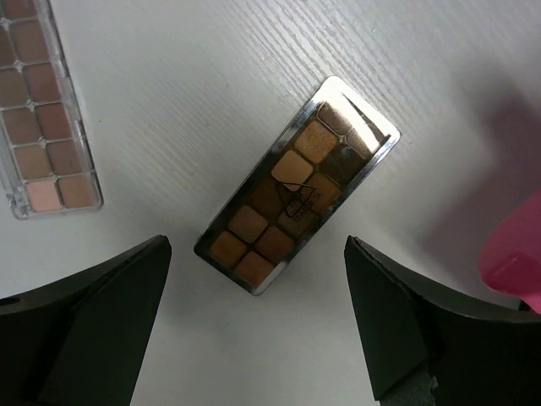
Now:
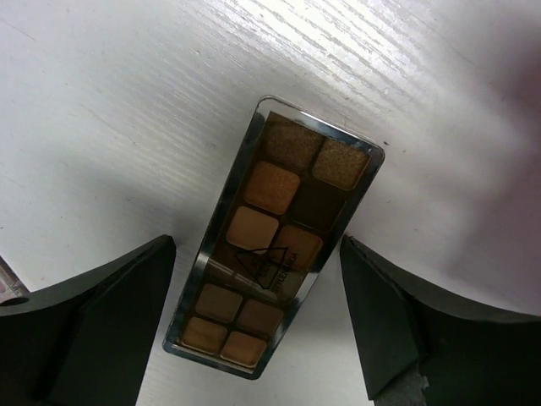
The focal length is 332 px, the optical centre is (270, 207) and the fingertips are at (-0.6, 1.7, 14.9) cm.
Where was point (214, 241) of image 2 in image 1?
[262, 171]
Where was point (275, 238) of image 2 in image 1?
[308, 180]
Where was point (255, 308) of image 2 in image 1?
[274, 234]
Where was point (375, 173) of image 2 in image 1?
[388, 152]
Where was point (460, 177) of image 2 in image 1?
[443, 172]
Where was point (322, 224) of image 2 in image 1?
[342, 180]
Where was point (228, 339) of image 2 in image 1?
[245, 257]
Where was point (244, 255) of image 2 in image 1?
[281, 187]
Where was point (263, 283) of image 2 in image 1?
[289, 212]
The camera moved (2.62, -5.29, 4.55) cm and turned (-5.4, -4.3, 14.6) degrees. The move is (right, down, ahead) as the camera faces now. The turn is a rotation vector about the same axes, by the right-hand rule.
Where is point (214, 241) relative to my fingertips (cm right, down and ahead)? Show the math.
Match in image 1: (262, 171)
Lens distortion: small
Without the rotation = (262, 171) rotated by (5.4, 4.3, -14.6) degrees = (274, 139)
Shift in y = 139 − 241 = -102 px
Pixels from centre = 139 − 207 = -68 px
Depth = (focal length × move down − pixels from centre × move ahead) ÷ shift = (332 × (-5.29) − (-68) × 4.55) ÷ (-102) = (-1756.28 − (-309.4)) ÷ (-102) = -1446.88 ÷ (-102) = 14.2 cm
Right of the camera = (x − centre x) × depth ÷ focal length = (214 − 270) × 14.2 ÷ 332 = -2.4 cm
Down from the camera = (y − centre y) × depth ÷ focal length = (241 − 207) × 14.2 ÷ 332 = 1.5 cm
From the fingertips = (right, down, depth) − fingertips = (-2.4, 1.5, 14.2) − (-0.6, 1.7, 14.9) = (-1.8, -0.2, -0.7) cm
Between the fingers? yes
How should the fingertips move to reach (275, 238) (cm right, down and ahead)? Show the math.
Match in image 1: (308, 180)
Lens distortion: small
Without the rotation = (308, 180) rotated by (5.4, 4.3, -14.6) degrees = (322, 136)
Shift in y = 136 − 238 = -102 px
Pixels from centre = 136 − 207 = -71 px
Depth = (focal length × move down − pixels from centre × move ahead) ÷ shift = (332 × (-5.29) − (-71) × 4.55) ÷ (-102) = (-1756.28 − (-323.05)) ÷ (-102) = -1433.23 ÷ (-102) = 14.1 cm
Right of the camera = (x − centre x) × depth ÷ focal length = (275 − 270) × 14.1 ÷ 332 = 0.2 cm
Down from the camera = (y − centre y) × depth ÷ focal length = (238 − 207) × 14.1 ÷ 332 = 1.3 cm
From the fingertips = (right, down, depth) − fingertips = (0.2, 1.3, 14.1) − (-0.6, 1.7, 14.9) = (0.8, -0.4, -0.8) cm
Between the fingers? yes
